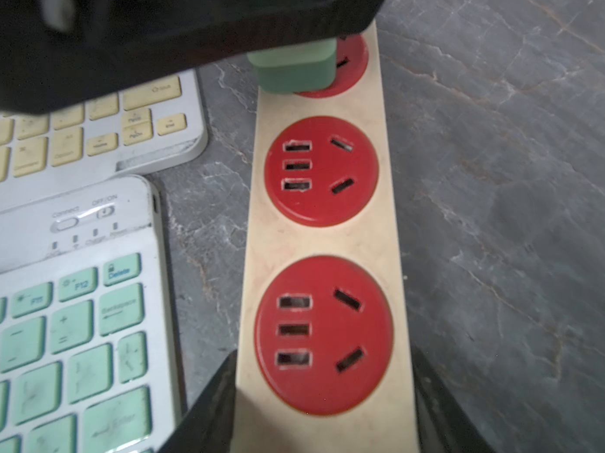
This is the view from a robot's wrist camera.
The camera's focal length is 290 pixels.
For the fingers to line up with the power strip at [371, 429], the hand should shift 1.1 cm to the right.
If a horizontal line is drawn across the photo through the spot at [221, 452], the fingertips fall above it.
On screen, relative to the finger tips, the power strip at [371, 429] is lower.
